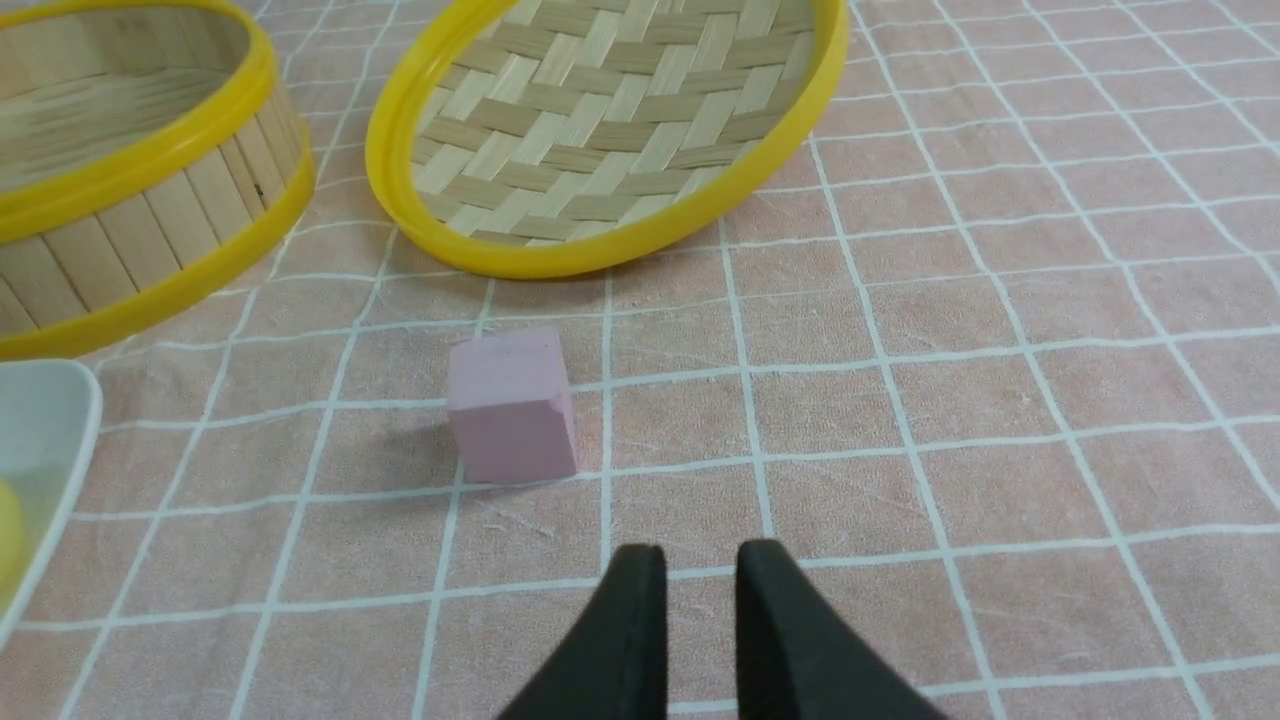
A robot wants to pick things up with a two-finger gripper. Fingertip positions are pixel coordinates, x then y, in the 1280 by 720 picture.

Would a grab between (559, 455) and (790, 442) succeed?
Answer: No

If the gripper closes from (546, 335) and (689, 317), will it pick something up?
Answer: No

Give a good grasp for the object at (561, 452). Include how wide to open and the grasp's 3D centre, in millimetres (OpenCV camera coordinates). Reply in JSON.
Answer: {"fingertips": [[433, 441], [607, 413]], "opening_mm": 56, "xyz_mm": [-44, 16, 291]}

